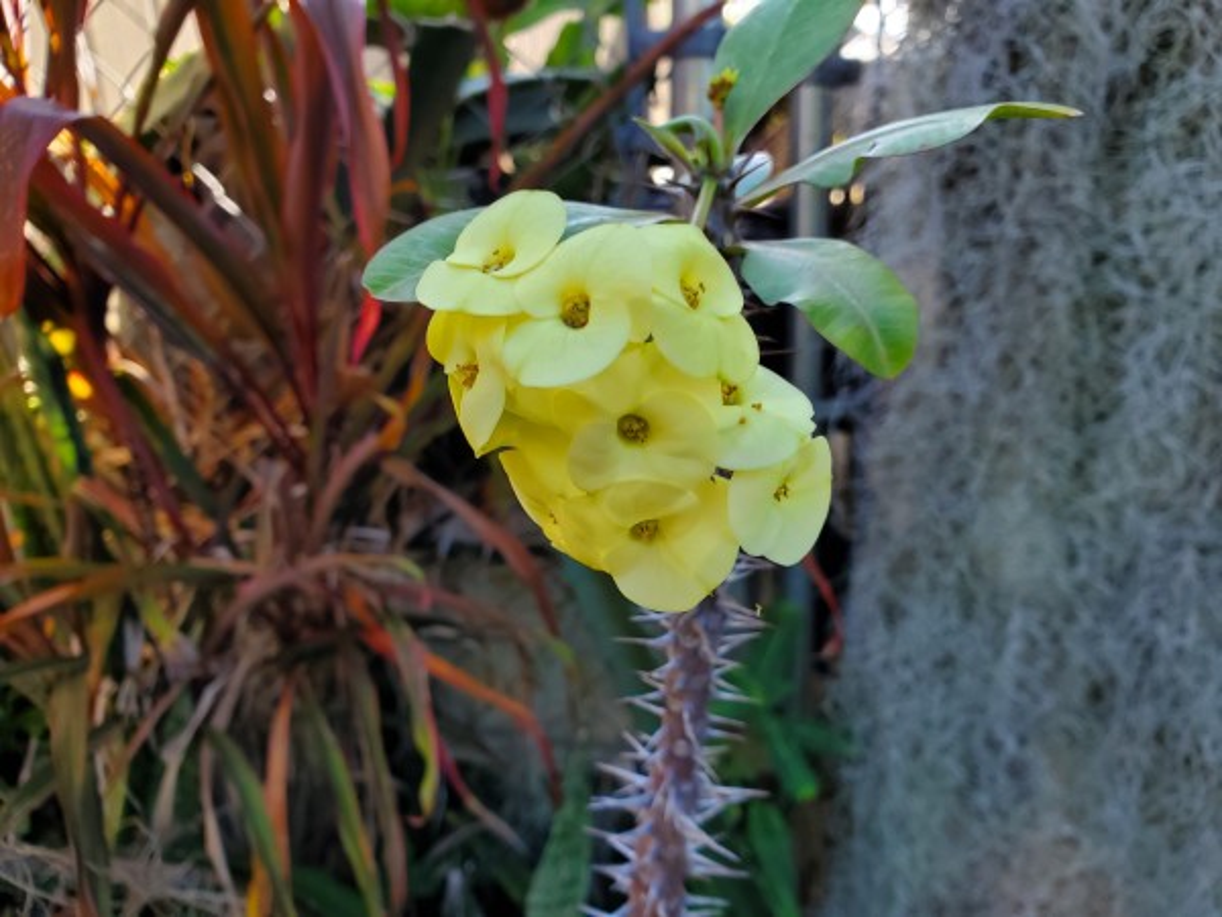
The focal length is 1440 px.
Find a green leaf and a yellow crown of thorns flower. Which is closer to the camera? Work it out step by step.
Green leaf: at (899, 143), depth ≈ 36.1 cm
Yellow crown of thorns flower: at (626, 396), depth ≈ 32.5 cm
Comparison: 32.5 < 36.1
Closer to the camera: yellow crown of thorns flower
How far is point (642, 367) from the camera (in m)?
0.326
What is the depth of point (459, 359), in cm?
34.6
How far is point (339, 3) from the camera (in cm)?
46.7
